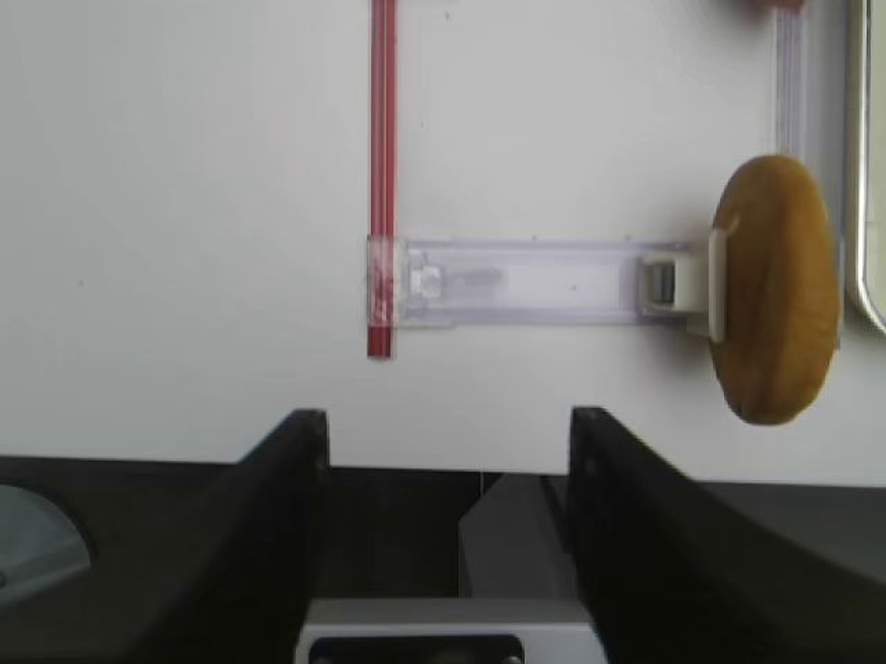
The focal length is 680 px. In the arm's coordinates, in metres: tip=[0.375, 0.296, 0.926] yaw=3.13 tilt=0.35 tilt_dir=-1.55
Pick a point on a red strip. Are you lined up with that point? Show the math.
Red strip: pixel (382, 204)
Where the gripper would land: (448, 356)
Error right in the image ≈ -0.028 m
Error up in the image ≈ 0.065 m
Image right, in the arm's axes = (cos(yaw), sin(yaw)) = (cos(3.13), sin(3.13)) = (-1.000, 0.012)
Image up, in the arm's axes = (-sin(yaw), cos(yaw)) = (-0.012, -1.000)
Move = error right × image right + error up × image up = -0.028 × (-1.000, 0.012) + 0.065 × (-0.012, -1.000) = (0.027, -0.065) m
Target = tip + move = (0.375, 0.296) + (0.027, -0.065) = (0.402, 0.231) m
Distance to move = √(0.027² + (-0.065)²) = 0.070 m
Lined up (within 0.02 m)? 0.070 ≥ 0.02, so no
